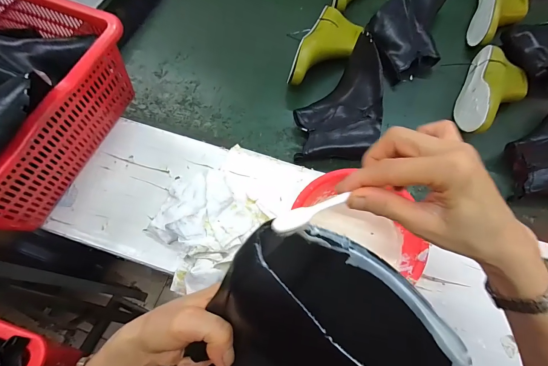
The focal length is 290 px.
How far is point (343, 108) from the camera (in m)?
0.501
